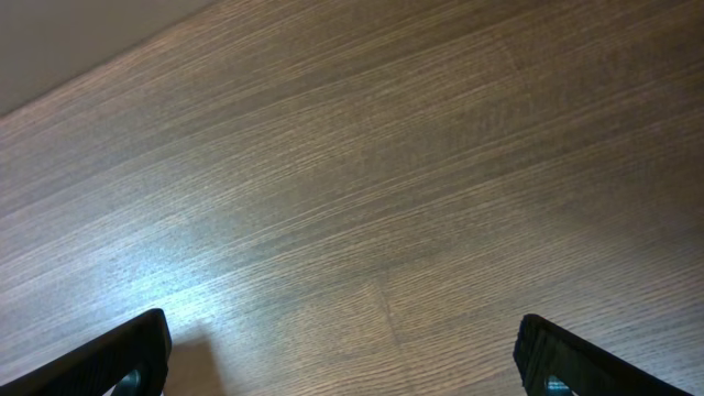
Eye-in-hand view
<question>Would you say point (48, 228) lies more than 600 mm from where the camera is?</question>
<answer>Nope</answer>
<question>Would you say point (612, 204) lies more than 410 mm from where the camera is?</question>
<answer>Nope</answer>
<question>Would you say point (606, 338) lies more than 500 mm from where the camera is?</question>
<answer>Nope</answer>
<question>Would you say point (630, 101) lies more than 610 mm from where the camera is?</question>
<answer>Nope</answer>
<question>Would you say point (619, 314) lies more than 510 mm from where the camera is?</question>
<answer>Nope</answer>
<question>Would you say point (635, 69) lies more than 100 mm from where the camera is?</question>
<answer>Yep</answer>
